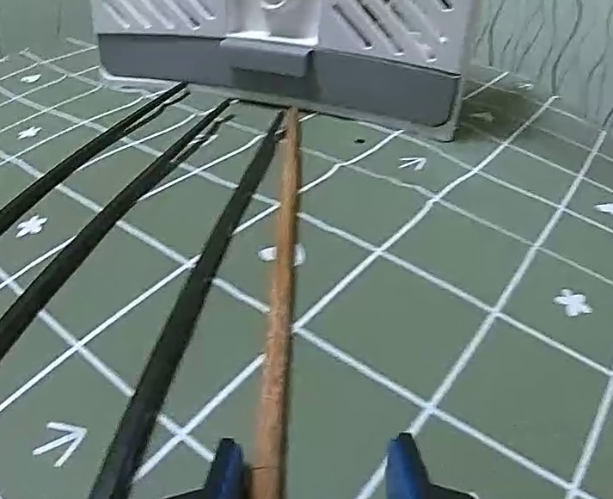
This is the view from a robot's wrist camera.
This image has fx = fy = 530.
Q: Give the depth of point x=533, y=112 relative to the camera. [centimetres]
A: 34.2cm
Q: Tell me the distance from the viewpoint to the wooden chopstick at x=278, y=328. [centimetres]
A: 15.9cm
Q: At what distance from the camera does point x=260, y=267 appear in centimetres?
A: 18.4cm
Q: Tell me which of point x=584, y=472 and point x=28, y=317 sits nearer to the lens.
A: point x=584, y=472
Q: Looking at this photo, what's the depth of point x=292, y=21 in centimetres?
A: 27.7cm
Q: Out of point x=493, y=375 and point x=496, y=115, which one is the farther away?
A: point x=496, y=115
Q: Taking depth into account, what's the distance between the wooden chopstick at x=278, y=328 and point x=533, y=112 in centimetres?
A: 27.7cm
